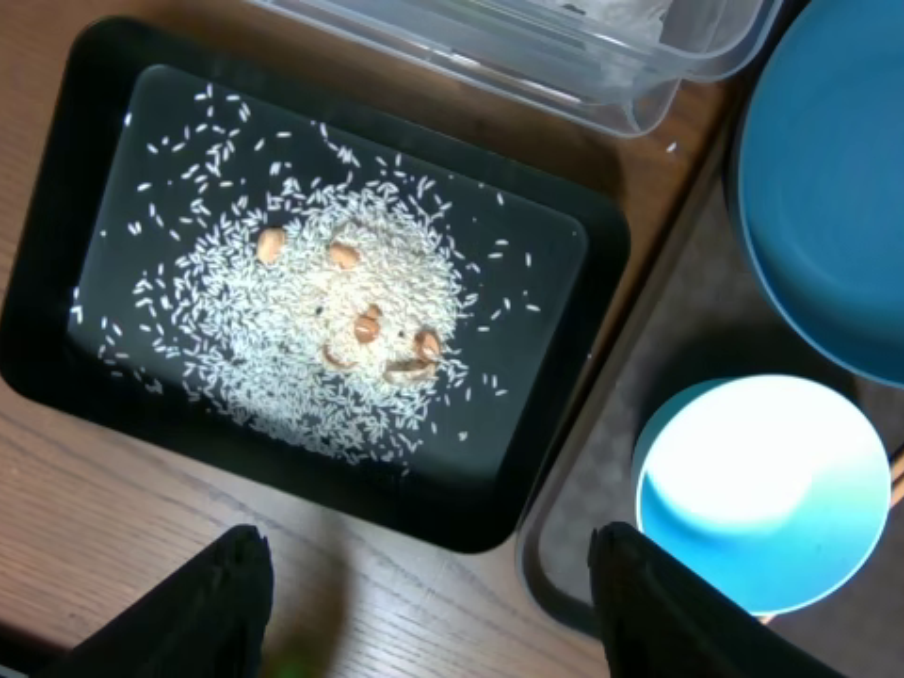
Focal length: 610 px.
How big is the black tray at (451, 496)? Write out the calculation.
Actual span ≈ 27.1 cm
Edges: (35, 192), (572, 391)
Apparent span = √((572 − 35)² + (391 − 192)²) = 573 px
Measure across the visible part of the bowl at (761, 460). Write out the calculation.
Actual span ≈ 11.7 cm
Edges: (663, 405), (867, 557)
Apparent span = √((867 − 663)² + (557 − 405)²) = 254 px
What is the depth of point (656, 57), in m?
0.214
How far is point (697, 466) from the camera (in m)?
0.327
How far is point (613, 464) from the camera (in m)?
0.334
